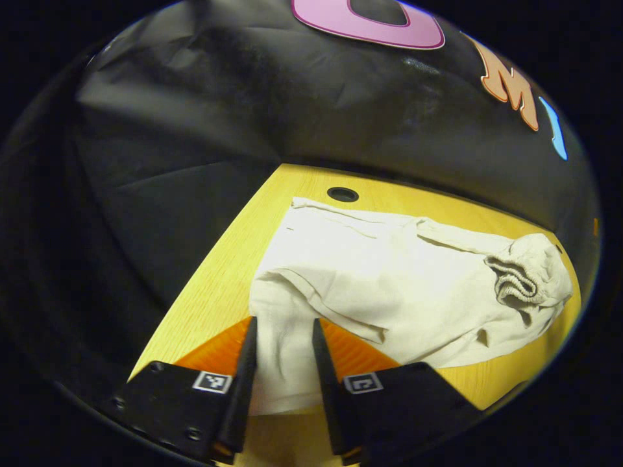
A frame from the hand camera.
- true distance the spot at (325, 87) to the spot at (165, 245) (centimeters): 50.9
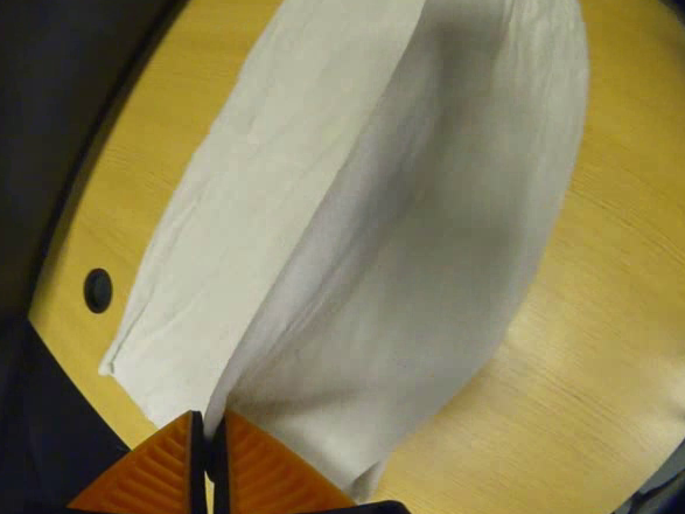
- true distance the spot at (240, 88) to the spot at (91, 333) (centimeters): 32.4
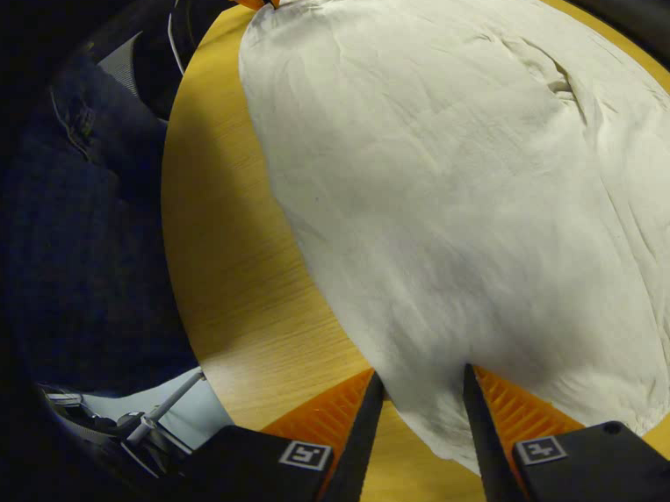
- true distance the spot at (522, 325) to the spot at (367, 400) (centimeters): 8.7
